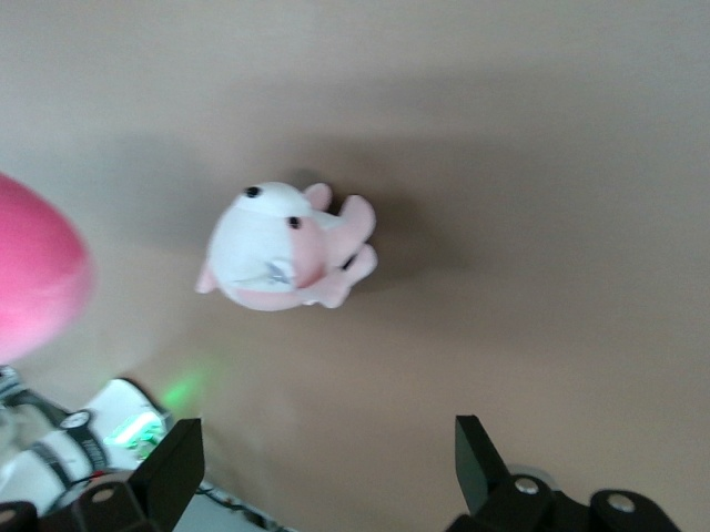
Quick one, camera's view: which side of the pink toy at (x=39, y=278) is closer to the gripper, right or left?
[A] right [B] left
A
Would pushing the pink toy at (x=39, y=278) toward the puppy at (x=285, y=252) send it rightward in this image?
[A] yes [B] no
A
